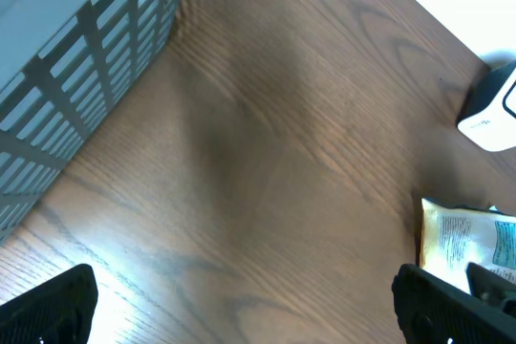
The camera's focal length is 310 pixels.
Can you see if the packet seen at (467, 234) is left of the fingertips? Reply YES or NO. NO
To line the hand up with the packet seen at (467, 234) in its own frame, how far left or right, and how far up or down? right 30.8 centimeters, down 18.8 centimeters
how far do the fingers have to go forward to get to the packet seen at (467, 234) 26.9 centimeters
